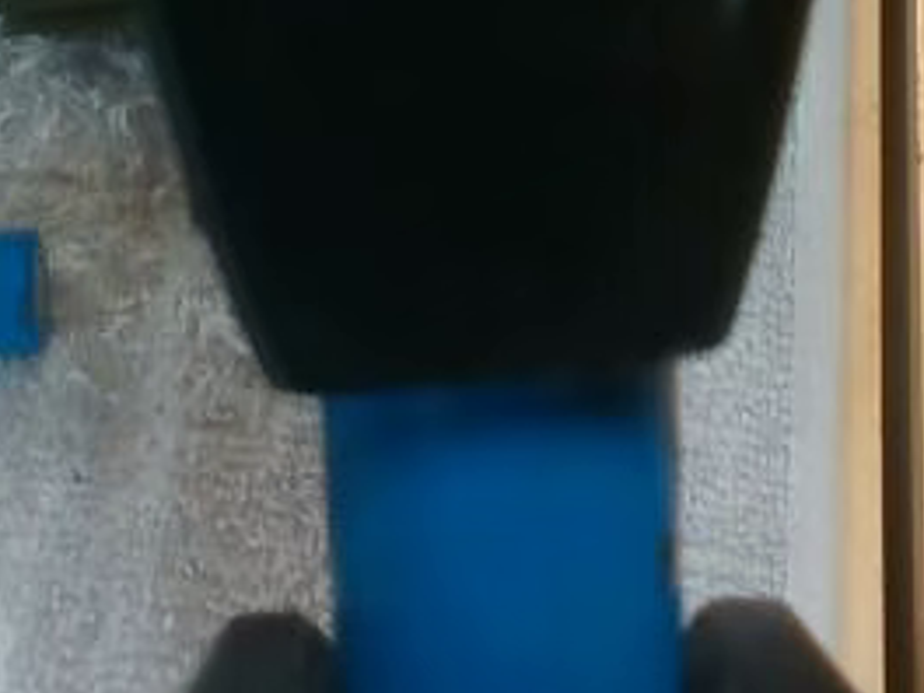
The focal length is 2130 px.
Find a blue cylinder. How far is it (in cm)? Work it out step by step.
Pixel: (498, 586)
Edges: (345, 665), (677, 649)
Size in pixels = sqrt((677 - 345)^2 + (665 - 649)^2) = 332 px
Real size ≈ 1.4 cm
Depth = focal length * real size / size in pixels = 2130 * 1.4 / 332 = 9.0 cm
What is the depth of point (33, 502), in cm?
30.6
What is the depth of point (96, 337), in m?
0.317
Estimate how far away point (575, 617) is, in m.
0.085
